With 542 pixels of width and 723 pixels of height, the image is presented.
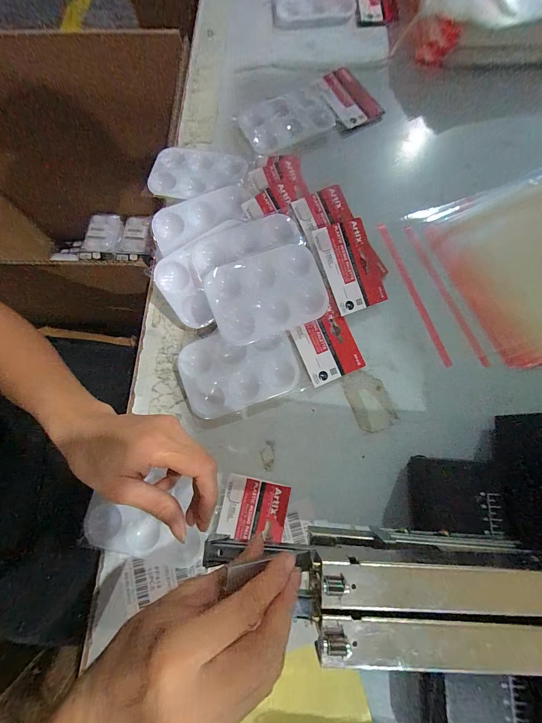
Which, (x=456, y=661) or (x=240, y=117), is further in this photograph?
(x=240, y=117)

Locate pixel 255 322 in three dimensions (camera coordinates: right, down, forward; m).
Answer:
(-0.016, -0.042, 0.301)

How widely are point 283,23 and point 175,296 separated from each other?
18.78 inches

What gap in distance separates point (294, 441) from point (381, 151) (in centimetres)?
41.3

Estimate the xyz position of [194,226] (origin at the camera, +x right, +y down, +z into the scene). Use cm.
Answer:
(-9.0, -16.0, 33.3)

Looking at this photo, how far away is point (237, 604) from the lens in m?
0.160

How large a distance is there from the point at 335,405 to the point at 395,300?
0.474 feet

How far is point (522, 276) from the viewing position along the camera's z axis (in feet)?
1.136

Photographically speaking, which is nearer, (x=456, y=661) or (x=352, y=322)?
(x=456, y=661)

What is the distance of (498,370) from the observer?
313 millimetres

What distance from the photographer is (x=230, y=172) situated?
0.375 metres

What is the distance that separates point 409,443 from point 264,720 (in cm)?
28.0

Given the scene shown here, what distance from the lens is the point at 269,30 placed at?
16.33 inches

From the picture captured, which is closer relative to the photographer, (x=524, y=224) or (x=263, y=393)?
(x=263, y=393)

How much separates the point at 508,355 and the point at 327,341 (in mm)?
206

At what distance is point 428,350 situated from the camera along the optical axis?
323mm

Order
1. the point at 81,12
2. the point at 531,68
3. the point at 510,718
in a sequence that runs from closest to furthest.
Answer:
the point at 510,718, the point at 81,12, the point at 531,68

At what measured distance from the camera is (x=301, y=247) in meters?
0.314

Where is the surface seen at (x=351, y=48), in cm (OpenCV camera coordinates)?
(13.6, -53.1, 47.6)

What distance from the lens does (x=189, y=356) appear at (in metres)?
0.312

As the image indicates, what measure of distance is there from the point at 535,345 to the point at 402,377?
15.7 cm

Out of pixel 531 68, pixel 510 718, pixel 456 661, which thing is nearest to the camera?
pixel 456 661

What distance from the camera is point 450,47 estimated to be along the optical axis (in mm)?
373
